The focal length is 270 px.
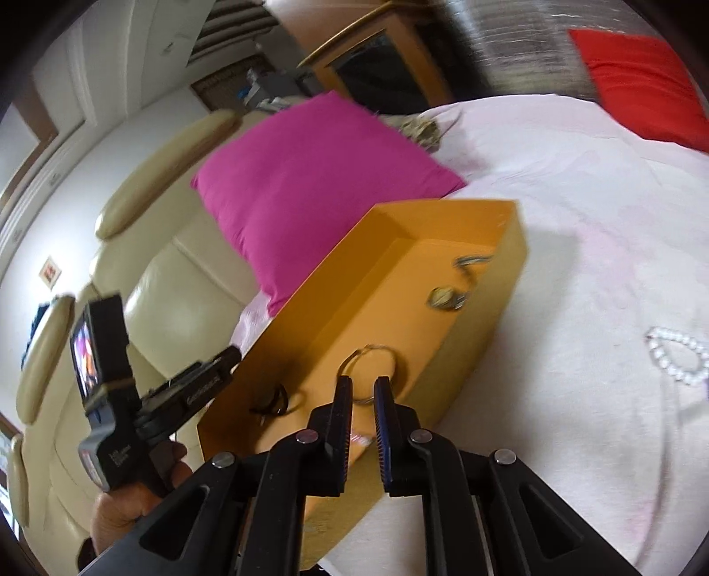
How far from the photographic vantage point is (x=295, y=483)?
0.193 ft

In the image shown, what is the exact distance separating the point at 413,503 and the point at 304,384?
6.80 inches

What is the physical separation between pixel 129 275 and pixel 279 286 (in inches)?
16.90

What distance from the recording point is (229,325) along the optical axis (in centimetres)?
46.1

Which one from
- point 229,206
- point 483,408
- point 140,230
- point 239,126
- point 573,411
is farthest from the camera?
point 239,126

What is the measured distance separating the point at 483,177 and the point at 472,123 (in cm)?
13.6

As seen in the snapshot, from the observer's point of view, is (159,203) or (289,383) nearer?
(289,383)

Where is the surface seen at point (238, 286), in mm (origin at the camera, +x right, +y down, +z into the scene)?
(-223, -47, 469)

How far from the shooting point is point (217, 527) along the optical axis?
42 mm

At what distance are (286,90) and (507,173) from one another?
4.254 metres

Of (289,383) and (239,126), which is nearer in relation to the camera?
(289,383)

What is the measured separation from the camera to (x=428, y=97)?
24.48 inches

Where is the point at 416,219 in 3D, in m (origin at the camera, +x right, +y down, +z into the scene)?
(0.070, -0.112, 0.312)

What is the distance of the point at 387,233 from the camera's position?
359 millimetres

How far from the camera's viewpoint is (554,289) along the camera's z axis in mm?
192

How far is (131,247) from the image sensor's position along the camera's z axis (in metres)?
0.472

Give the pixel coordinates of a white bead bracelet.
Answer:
(678, 359)

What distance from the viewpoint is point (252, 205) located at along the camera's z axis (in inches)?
14.64
